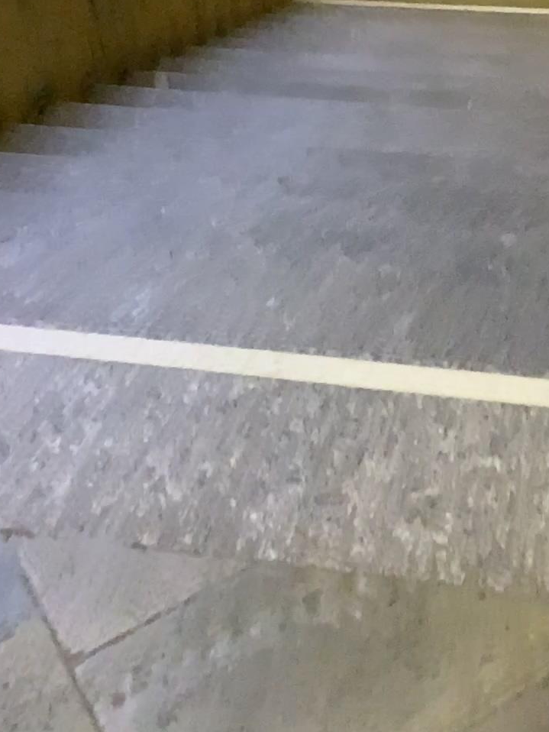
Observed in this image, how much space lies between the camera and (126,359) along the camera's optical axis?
1744mm

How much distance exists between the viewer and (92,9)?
3.89 meters

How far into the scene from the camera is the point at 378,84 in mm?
4017

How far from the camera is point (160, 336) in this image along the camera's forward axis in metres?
1.95

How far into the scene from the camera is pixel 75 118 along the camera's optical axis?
3456 mm

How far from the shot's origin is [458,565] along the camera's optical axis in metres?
1.48

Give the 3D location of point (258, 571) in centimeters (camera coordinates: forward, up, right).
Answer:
(150, -25, -2)

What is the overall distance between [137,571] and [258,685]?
215mm

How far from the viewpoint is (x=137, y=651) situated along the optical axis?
4.71 feet

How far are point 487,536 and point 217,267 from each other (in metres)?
0.90

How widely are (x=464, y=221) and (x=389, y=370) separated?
819 millimetres

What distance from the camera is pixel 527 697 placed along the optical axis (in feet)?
4.49

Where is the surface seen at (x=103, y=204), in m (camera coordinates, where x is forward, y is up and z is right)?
(2.62, 0.35, -0.37)

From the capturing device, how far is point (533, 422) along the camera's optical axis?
1.64 meters

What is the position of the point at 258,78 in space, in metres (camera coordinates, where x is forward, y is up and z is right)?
(4.10, 0.99, -0.06)
